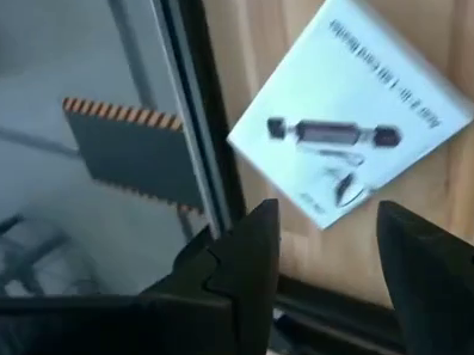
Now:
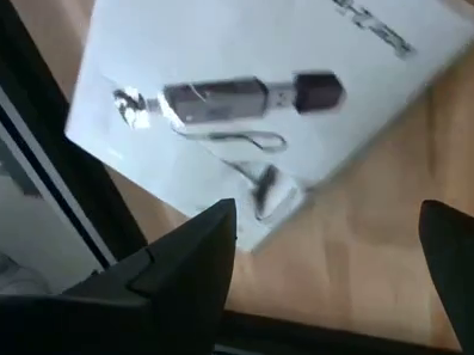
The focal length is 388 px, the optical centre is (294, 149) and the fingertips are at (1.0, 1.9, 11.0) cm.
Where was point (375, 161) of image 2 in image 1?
[413, 179]
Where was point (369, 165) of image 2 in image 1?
[409, 181]
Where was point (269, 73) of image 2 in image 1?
[363, 122]
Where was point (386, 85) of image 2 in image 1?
[423, 139]
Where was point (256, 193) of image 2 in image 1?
[338, 189]
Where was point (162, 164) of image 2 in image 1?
[285, 163]
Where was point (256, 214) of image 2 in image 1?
[335, 202]
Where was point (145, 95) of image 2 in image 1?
[288, 122]
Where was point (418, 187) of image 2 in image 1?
[438, 198]
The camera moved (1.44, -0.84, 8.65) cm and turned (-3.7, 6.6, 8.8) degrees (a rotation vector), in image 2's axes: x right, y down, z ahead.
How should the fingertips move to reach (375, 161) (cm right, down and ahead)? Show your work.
Same point in image 1: (413, 179)
Lens distortion: small
Without the rotation = (413, 179) rotated by (3.7, -6.6, -8.8) degrees = (367, 139)
Shift in y = 139 - 161 = -22 px
Pixels from centre = 139 - 149 = -10 px
Depth = (focal length * move down - pixels from centre * move ahead) / shift = (388 * (-0.84) - (-10) * 8.65) / (-22) = (-325.92 - (-86.5)) / (-22) = -239.42 / (-22) = 10.9 cm
Right of the camera = (x - centre x) * depth / focal length = (375 - 294) * 10.9 / 388 = 2.3 cm
Down from the camera = (y - centre y) * depth / focal length = (161 - 149) * 10.9 / 388 = 0.3 cm
From the fingertips = (right, down, depth) - fingertips = (2.3, 0.3, 10.9) - (1.0, 1.9, 11.0) = (1.3, -1.6, -0.1) cm
Is that point where the fingertips would close? maybe
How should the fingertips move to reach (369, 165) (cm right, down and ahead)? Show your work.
Same point in image 1: (409, 181)
Lens distortion: small
Without the rotation = (409, 181) rotated by (3.7, -6.6, -8.8) degrees = (363, 141)
Shift in y = 141 - 165 = -24 px
Pixels from centre = 141 - 149 = -8 px
Depth = (focal length * move down - pixels from centre * move ahead) / shift = (388 * (-0.84) - (-8) * 8.65) / (-24) = (-325.92 - (-69.2)) / (-24) = -256.72 / (-24) = 10.7 cm
Right of the camera = (x - centre x) * depth / focal length = (369 - 294) * 10.7 / 388 = 2.1 cm
Down from the camera = (y - centre y) * depth / focal length = (165 - 149) * 10.7 / 388 = 0.4 cm
From the fingertips = (right, down, depth) - fingertips = (2.1, 0.4, 10.7) - (1.0, 1.9, 11.0) = (1.1, -1.5, -0.3) cm
Is that point where the fingertips would close? maybe
